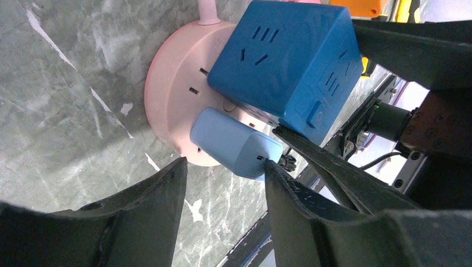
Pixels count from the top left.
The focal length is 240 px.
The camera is 14.4 centimetres above the table.
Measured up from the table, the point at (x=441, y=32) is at 12.0 centimetres.
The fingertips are 5.4 centimetres off the table.
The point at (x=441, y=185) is 14.9 centimetres above the table.
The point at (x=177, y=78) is 2.8 centimetres above the table.
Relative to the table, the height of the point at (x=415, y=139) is 12.7 centimetres.
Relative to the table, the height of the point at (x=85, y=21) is 0.0 centimetres.
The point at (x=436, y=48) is 12.1 centimetres above the table.
